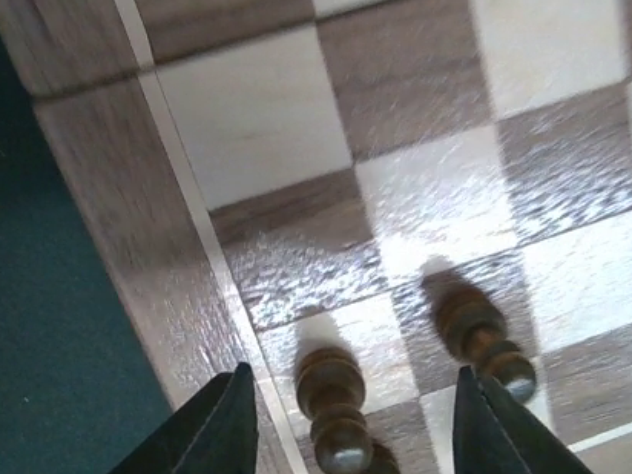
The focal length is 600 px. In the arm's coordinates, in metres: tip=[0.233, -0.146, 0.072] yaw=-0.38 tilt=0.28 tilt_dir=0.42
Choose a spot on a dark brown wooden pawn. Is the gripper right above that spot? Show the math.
Dark brown wooden pawn: at (329, 376)
Spot straight below the gripper: (326, 308)
Error right in the image ≈ 0.000 m
Error up in the image ≈ -0.013 m
Image right, in the arm's axes = (cos(yaw), sin(yaw)) = (cos(-0.38), sin(-0.38)) = (0.929, -0.371)
Image up, in the arm's axes = (-sin(yaw), cos(yaw)) = (0.371, 0.929)
Move = error right × image right + error up × image up = 0.000 × (0.929, -0.371) + (-0.013) × (0.371, 0.929) = (-0.005, -0.012) m
Goal = tip + move = (0.233, -0.146) + (-0.005, -0.012) = (0.228, -0.158) m
Length of the move = √((-0.005)² + (-0.012)²) = 0.013 m
Lined up (within 0.02 m)? 0.013 < 0.02, so yes
